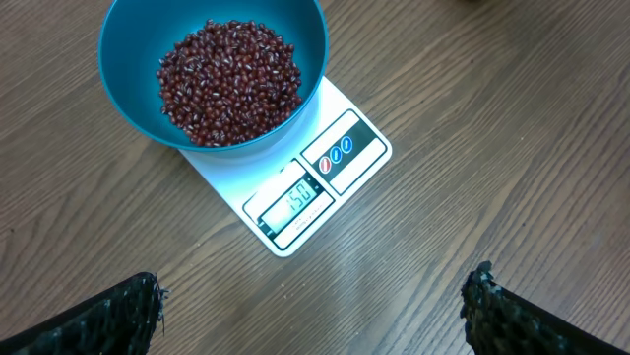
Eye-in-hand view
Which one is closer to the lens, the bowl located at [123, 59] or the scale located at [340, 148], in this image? bowl
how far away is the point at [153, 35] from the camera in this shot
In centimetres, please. 27.4
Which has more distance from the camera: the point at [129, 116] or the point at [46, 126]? point at [46, 126]
